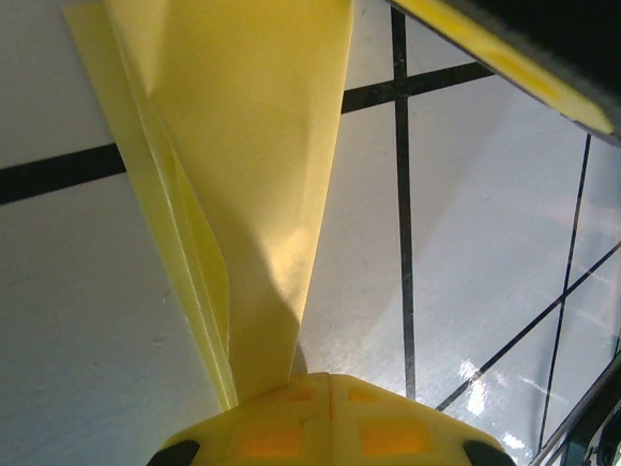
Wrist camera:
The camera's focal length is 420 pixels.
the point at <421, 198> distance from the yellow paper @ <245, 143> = 50 mm
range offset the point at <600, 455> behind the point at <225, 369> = 194 mm
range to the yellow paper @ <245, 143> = 65 mm
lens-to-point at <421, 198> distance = 99 mm
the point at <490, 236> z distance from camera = 125 mm
